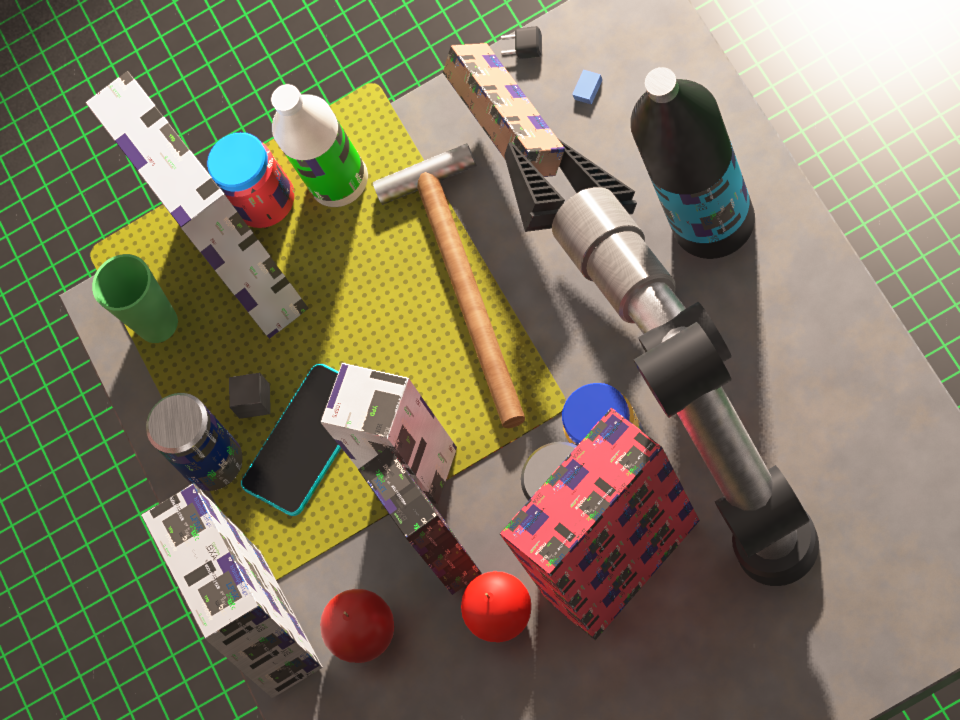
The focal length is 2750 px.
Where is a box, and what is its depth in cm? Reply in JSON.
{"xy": [501, 106], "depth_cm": 286.4}
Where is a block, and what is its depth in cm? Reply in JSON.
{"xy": [587, 87], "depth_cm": 296.6}
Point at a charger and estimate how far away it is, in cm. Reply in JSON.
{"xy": [526, 42], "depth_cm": 299.4}
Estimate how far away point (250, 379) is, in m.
2.90
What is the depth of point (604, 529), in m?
2.58
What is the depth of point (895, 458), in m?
2.73
